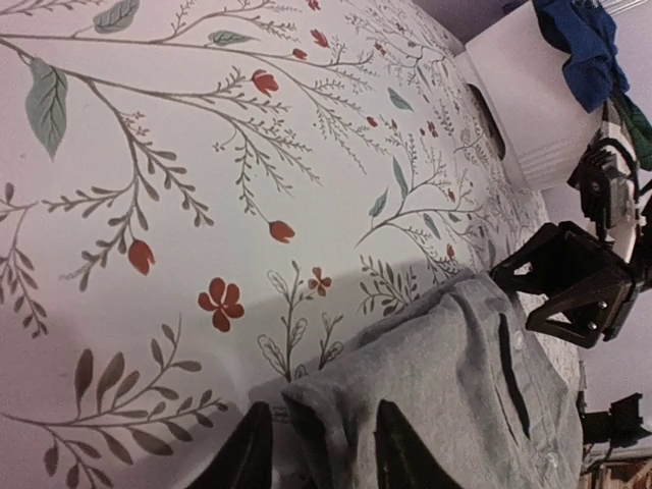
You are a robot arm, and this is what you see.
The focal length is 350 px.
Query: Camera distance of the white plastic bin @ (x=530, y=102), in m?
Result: Around 0.362 m.
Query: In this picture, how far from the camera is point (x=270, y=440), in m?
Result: Around 0.089 m.
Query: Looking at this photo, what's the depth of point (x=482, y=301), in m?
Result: Around 0.176 m.
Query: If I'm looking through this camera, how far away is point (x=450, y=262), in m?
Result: Around 0.230 m.
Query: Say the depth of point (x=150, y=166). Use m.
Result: Around 0.105 m.
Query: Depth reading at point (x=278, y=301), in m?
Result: Around 0.127 m.
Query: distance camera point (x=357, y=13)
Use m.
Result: Around 0.249 m.
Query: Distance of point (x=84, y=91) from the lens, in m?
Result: Around 0.092 m.
